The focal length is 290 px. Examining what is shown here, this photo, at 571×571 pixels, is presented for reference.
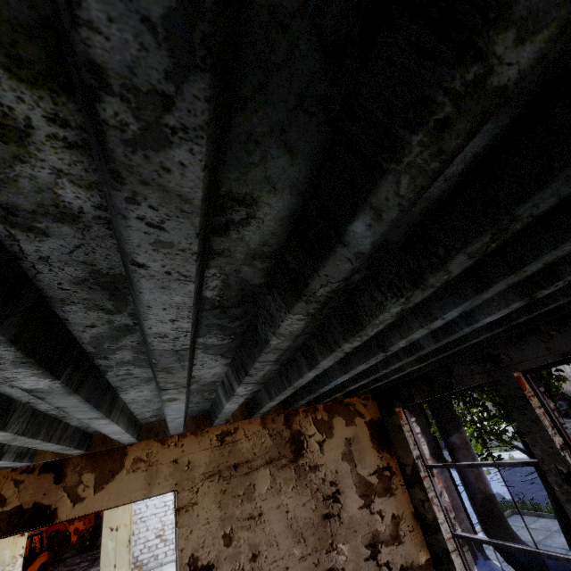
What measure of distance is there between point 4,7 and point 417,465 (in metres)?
5.27

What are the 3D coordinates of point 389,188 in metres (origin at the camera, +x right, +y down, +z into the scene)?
(0.24, -0.22, 0.66)

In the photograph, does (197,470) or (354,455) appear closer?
(197,470)

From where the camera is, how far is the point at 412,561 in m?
3.83

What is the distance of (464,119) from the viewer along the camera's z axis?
21.3 inches

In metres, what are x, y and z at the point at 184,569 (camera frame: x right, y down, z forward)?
(-1.12, 3.14, 3.16)

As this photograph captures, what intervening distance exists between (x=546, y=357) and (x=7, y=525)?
5580 mm

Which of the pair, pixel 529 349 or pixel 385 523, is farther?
pixel 385 523

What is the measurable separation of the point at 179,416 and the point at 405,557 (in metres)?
3.75

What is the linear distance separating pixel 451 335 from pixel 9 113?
8.46 feet

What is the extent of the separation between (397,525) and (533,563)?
4101 mm

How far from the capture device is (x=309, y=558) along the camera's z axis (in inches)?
139

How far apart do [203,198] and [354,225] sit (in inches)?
15.0

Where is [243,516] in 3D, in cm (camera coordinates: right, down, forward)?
(-53, 287, 355)

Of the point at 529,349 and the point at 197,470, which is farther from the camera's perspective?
the point at 197,470

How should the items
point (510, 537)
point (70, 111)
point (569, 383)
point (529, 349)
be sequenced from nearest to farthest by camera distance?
1. point (70, 111)
2. point (529, 349)
3. point (510, 537)
4. point (569, 383)

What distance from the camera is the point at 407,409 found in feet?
14.6

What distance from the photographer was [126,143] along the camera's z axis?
441 millimetres

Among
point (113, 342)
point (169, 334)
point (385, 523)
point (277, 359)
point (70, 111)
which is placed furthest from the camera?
point (385, 523)

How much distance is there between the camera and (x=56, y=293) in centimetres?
98

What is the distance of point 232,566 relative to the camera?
328cm

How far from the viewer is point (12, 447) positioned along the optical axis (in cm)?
274

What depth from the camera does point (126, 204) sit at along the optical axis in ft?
1.76
